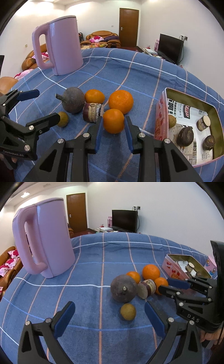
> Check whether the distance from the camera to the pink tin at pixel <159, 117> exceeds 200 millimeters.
no
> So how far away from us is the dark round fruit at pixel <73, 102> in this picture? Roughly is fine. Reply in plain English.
132 millimeters from the camera.
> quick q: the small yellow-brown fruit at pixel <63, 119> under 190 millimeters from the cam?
yes
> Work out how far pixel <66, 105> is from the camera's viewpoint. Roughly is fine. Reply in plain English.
Close to 131 millimeters.
